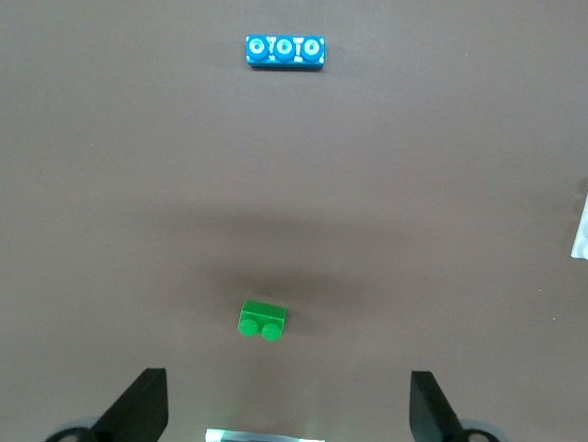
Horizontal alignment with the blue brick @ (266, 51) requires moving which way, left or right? Left, as far as I can tell.
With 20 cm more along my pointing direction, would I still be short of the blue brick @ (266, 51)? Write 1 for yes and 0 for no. 1
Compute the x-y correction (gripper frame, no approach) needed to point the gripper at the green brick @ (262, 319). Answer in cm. Move 7 cm to the left and 11 cm down.
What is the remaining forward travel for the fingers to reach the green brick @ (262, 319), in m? 0.41 m in the pointing direction.
